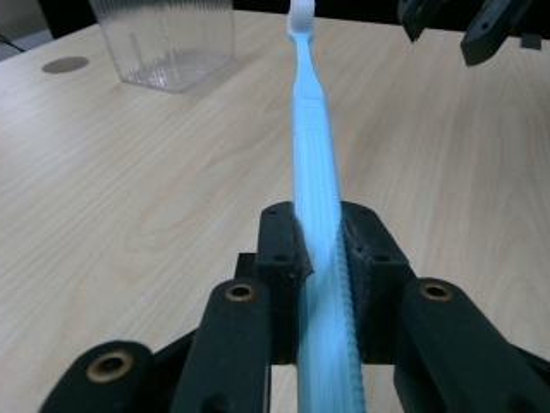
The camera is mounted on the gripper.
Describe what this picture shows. A black gripper holds a light blue toothbrush above a pale wooden table, with a clear plastic container behind it and part of another black mechanism at the top right.
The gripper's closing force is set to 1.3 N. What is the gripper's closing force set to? 1.3 N
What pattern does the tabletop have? It has a light wood grain pattern.
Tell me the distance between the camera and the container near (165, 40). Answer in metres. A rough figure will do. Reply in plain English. The z-distance from the camera to the container near (165, 40) is 0.31 m.
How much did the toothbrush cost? The photo can't tell us that.
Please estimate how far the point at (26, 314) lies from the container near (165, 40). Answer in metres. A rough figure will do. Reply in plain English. From the point at (26, 314) to the container near (165, 40) it is 0.24 m.
